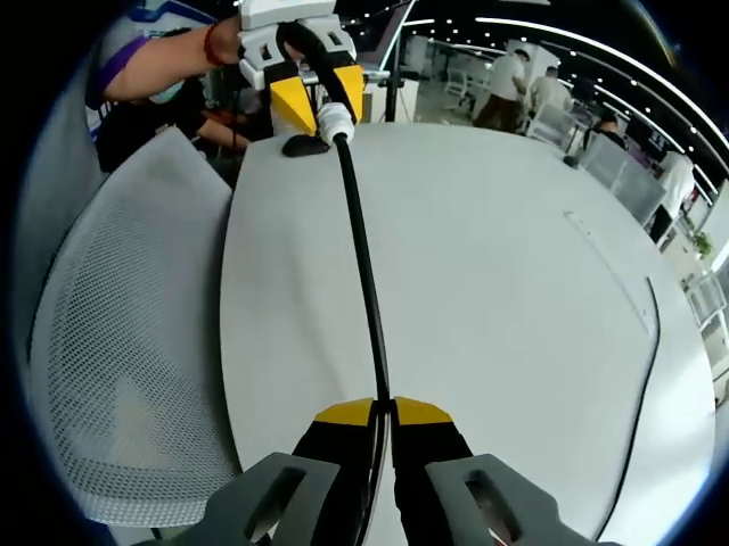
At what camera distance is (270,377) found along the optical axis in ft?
0.57

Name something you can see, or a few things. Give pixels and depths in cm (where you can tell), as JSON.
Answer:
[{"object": "cable", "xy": [367, 284]}, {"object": "gland", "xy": [334, 124], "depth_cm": 10.9}]

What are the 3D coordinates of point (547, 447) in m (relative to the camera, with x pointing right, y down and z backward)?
(0.156, 0.149, -0.137)

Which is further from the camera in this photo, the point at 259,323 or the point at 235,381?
the point at 259,323

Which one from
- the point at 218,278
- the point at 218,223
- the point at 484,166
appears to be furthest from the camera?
the point at 484,166

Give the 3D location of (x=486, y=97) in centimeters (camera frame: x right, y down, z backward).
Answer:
(175.1, -289.5, -263.4)

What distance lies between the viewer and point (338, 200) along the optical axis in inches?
12.36

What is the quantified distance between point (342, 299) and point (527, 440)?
21.7cm

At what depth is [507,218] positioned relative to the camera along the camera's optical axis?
0.32m

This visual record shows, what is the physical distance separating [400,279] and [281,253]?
13.2 centimetres

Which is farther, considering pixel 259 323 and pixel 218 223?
pixel 218 223

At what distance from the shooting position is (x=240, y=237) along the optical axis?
0.27 m

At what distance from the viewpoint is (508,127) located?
2.45m

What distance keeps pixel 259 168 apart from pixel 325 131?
1.146ft

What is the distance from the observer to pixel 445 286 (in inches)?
9.35

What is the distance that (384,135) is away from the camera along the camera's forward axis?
482 millimetres

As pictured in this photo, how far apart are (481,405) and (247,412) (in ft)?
0.62

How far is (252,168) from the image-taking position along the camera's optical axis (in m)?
0.38
